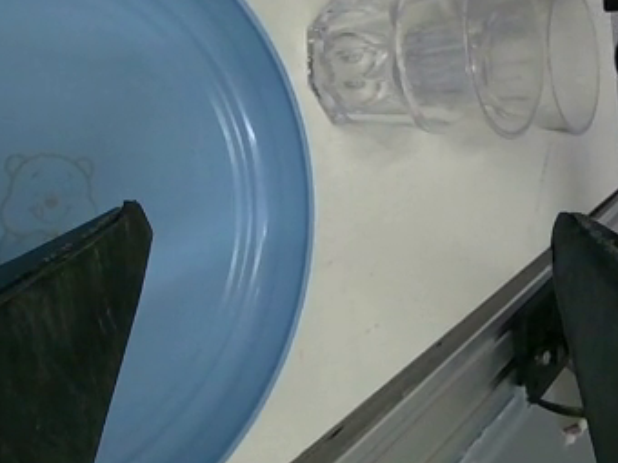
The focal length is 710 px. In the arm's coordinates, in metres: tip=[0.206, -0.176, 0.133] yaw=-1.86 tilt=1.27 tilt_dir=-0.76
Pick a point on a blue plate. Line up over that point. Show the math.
Blue plate: pixel (24, 60)
Going straight down, the gripper lands at: (28, 222)
Error right in the picture ≈ -0.006 m
Error up in the picture ≈ 0.049 m
Picture right, in the arm's axes = (cos(yaw), sin(yaw)) = (cos(-1.86), sin(-1.86)) = (-0.285, -0.958)
Picture up, in the arm's axes = (-sin(yaw), cos(yaw)) = (0.958, -0.285)
Move = error right × picture right + error up × picture up = -0.006 × (-0.285, -0.958) + 0.049 × (0.958, -0.285) = (0.049, -0.008) m
New position = tip + move = (0.206, -0.176) + (0.049, -0.008) = (0.255, -0.184) m
Length of the move = √(0.049² + (-0.008)²) = 0.050 m
Lined up to begin with (within 0.02 m)? 0.050 ≥ 0.02, so no
